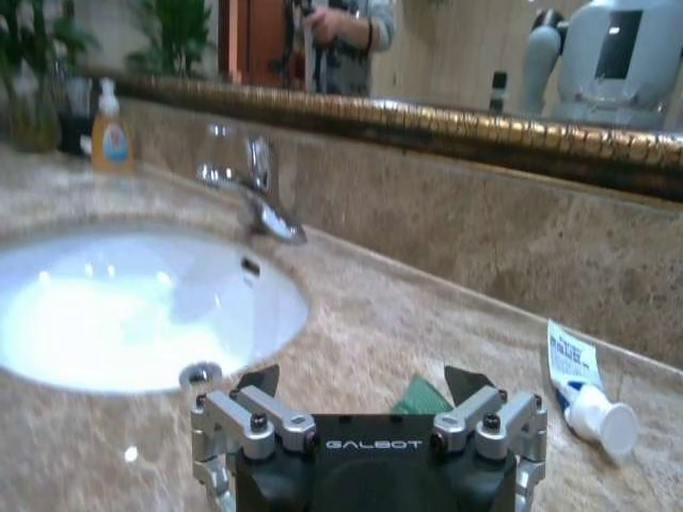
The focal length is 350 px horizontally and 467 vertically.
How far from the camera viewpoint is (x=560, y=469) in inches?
9.48

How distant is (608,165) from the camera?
1.203 ft

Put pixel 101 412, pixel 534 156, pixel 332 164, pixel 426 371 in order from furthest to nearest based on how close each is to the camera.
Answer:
pixel 332 164 > pixel 534 156 > pixel 426 371 > pixel 101 412

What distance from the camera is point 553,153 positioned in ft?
1.294

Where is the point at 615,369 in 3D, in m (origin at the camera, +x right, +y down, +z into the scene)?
(0.283, 0.084, 0.358)

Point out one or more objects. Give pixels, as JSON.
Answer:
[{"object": "small dark-green tube", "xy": [419, 397]}]

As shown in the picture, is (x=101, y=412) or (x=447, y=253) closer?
(x=101, y=412)

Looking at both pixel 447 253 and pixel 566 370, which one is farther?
pixel 447 253

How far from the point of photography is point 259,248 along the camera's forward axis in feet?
1.817

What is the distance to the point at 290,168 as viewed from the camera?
66.0 cm

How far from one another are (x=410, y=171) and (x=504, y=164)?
12.9 cm

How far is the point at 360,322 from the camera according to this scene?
0.382 meters

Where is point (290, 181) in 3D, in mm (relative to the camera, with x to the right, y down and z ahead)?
(-99, -114, 656)

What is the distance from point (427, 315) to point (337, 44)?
0.971 meters

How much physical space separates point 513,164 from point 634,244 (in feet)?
0.460

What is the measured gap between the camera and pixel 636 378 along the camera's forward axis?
0.347m

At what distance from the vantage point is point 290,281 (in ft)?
1.580

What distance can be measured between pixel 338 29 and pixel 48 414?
1.101m
